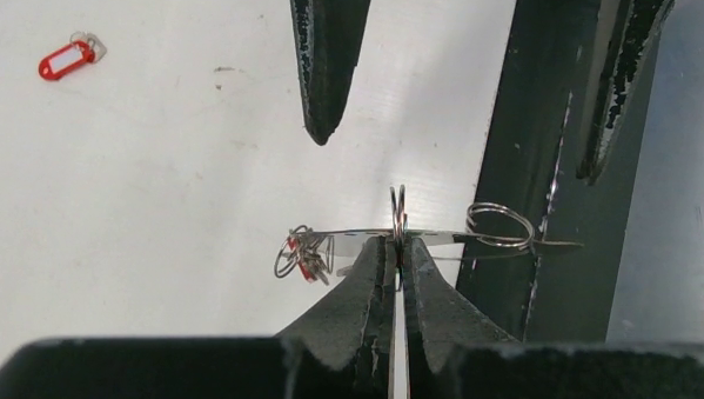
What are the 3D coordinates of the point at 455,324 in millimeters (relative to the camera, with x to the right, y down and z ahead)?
(17, 20, 82)

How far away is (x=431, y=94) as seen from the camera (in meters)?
0.430

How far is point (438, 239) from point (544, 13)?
8.65 inches

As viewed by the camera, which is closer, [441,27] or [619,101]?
[619,101]

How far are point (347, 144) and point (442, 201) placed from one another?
9.3 cm

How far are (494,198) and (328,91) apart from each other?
0.990 feet

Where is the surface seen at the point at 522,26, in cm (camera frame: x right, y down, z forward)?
(15.0, -15.2, 43.0)

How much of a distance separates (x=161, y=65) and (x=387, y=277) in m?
0.406

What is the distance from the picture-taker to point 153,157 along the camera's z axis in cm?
44.5

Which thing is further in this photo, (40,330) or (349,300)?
(40,330)

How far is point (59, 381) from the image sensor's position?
0.114ft

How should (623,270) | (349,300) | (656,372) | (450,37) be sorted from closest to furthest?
(656,372), (349,300), (623,270), (450,37)

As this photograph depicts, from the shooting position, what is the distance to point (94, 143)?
0.452m

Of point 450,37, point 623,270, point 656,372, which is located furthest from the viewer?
point 450,37

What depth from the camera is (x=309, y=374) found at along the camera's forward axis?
4.0 centimetres

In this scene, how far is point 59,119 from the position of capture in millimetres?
457

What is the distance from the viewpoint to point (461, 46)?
432mm

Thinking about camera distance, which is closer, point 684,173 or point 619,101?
point 619,101

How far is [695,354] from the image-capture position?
0.031 m

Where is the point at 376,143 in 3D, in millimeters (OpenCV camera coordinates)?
(22, -47, 428)

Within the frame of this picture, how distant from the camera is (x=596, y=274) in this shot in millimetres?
400

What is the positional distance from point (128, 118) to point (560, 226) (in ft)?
1.227

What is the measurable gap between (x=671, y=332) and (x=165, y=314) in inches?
16.19
